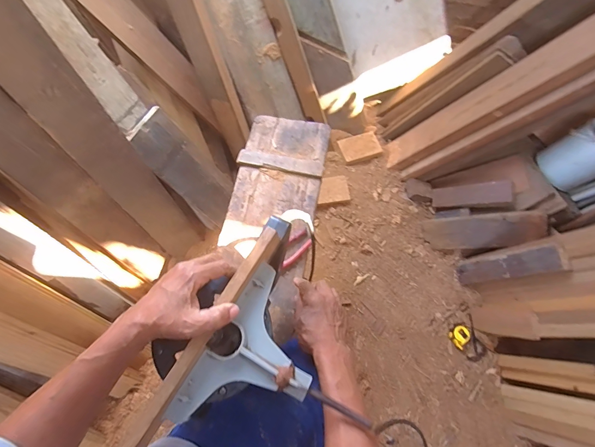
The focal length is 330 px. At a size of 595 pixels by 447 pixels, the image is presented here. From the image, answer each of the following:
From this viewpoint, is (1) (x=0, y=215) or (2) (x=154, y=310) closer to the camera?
(2) (x=154, y=310)

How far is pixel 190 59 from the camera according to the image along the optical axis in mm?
981

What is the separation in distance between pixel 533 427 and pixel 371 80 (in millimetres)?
1330

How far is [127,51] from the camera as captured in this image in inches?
34.68

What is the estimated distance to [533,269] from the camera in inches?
40.15

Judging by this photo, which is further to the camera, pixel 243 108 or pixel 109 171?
pixel 243 108

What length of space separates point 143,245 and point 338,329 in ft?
2.34

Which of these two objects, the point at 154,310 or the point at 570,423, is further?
the point at 570,423

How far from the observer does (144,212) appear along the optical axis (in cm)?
93.3

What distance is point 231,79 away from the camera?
1001mm

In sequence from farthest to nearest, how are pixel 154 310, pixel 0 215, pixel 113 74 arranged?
pixel 113 74
pixel 0 215
pixel 154 310

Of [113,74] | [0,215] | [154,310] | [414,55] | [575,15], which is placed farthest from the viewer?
[414,55]

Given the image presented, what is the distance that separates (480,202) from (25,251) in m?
1.34

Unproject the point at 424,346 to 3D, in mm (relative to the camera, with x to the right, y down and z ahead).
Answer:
(450, 437, 1180)

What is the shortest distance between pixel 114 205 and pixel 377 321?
94.2 centimetres

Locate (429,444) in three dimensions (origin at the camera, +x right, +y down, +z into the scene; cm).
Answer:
(43.0, 72.2, 108.5)

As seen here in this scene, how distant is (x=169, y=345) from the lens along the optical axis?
17.13 inches

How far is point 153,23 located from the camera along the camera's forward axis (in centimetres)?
90.9

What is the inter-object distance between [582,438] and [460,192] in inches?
31.39

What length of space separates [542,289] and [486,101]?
0.61 m

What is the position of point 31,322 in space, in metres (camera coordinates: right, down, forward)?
(-0.531, 0.198, 0.663)

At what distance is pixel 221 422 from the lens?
18.24 inches

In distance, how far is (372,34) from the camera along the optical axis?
4.033 feet
